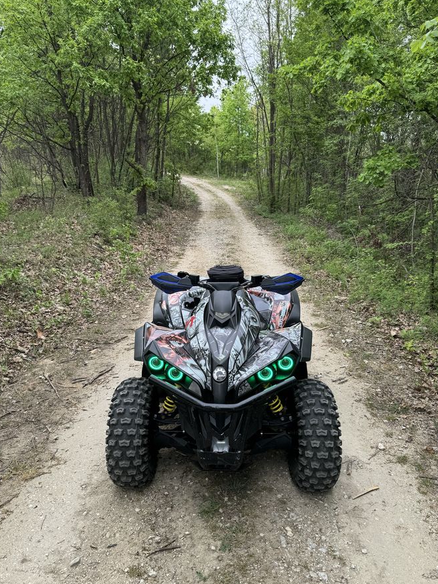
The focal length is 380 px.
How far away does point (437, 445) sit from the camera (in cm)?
391

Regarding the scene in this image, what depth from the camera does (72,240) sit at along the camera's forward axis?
9971 millimetres

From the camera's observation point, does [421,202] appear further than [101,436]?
Yes

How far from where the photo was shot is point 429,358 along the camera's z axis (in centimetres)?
551

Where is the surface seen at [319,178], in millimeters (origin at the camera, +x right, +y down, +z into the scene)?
(4446, -5004, 16960)

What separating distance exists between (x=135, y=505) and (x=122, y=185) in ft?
49.8

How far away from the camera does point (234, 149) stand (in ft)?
135

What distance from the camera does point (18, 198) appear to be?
14.9m

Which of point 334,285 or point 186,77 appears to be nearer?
point 334,285

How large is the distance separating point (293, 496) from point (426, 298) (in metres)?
5.02

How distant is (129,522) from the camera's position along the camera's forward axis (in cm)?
296

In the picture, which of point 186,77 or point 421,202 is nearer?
point 421,202

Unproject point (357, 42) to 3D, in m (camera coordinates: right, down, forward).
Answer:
(2.16, -3.88, 6.05)

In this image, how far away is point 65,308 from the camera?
7.20m

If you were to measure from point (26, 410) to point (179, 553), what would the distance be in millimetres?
2854

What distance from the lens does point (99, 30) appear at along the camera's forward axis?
10560 millimetres

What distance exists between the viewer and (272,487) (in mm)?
3219

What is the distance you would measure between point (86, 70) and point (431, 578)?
12493mm

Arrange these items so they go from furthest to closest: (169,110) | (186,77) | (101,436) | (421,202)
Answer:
(169,110) → (186,77) → (421,202) → (101,436)

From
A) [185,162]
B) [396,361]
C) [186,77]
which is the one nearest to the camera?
[396,361]

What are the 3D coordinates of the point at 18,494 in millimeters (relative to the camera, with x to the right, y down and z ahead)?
(-1787, 1803, 3332)

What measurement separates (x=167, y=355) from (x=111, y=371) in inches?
117

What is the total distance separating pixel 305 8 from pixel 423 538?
28.8 feet
